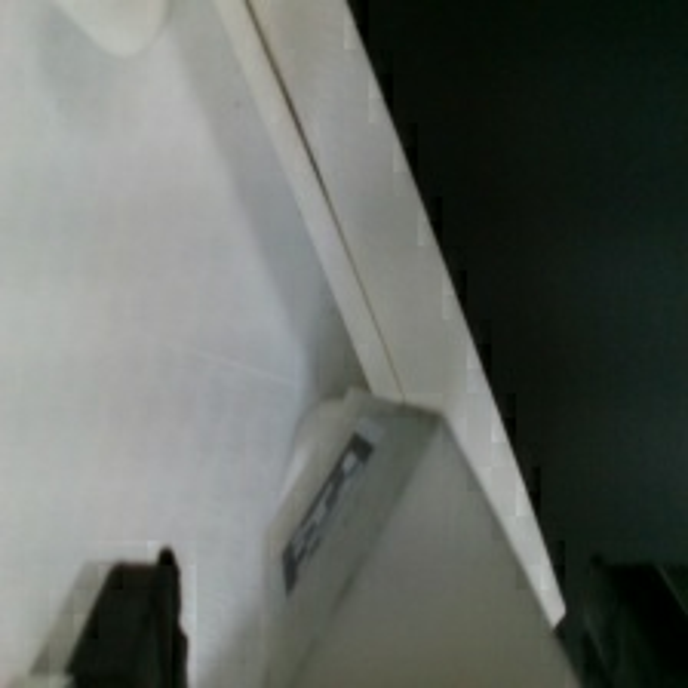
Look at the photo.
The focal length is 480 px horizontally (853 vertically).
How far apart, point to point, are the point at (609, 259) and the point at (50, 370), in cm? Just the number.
18.1

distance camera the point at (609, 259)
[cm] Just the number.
16.0

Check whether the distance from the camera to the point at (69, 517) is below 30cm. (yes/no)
yes

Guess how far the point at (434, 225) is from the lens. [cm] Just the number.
15.7

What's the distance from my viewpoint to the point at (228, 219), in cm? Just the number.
15.5

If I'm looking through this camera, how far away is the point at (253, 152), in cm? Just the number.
15.4

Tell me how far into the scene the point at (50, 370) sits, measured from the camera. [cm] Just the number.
15.4

